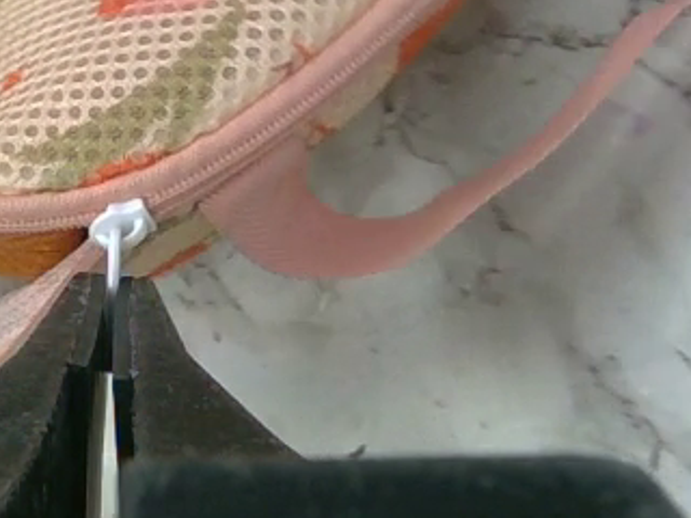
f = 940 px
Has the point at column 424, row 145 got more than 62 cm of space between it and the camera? No.
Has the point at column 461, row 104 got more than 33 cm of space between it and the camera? No.
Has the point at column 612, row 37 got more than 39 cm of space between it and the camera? No.
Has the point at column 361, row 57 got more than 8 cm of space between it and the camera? Yes.
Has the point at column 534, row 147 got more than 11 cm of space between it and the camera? Yes.
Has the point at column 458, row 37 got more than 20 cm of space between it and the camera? Yes.
